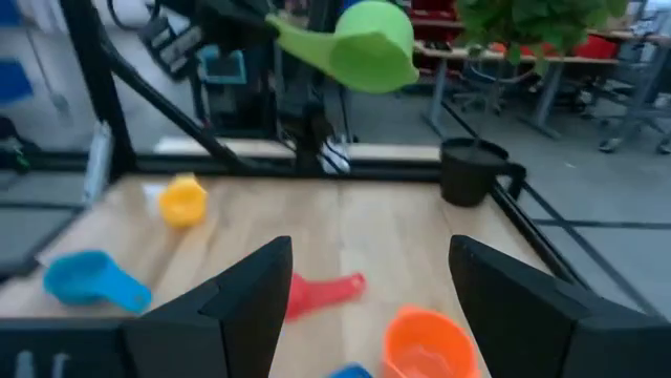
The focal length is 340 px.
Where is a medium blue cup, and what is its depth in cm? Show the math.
Location: (87, 279)
Edge pixels: (47, 273), (141, 284)
Apparent size = √((141 − 47)² + (284 − 273)²) = 95 px
Real size ≈ 11.2 cm
Distance from the camera = focal length × real size / apparent size = 340 × 11.2 / 95 = 40.1 cm
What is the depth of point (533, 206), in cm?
222.3
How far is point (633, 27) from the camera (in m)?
2.72
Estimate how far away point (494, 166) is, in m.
0.56
